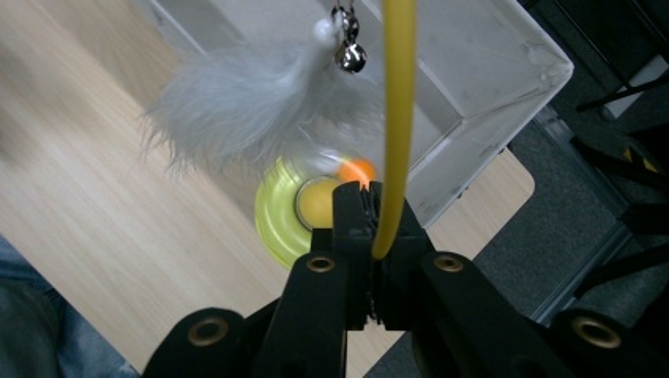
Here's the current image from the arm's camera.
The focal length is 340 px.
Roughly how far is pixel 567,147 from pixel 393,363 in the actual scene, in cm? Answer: 101.4 centimetres
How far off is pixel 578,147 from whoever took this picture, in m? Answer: 1.271 metres
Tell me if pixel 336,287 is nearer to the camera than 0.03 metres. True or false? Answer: false
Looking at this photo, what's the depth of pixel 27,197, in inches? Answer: 17.1 inches
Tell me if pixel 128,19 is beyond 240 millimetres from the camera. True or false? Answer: true
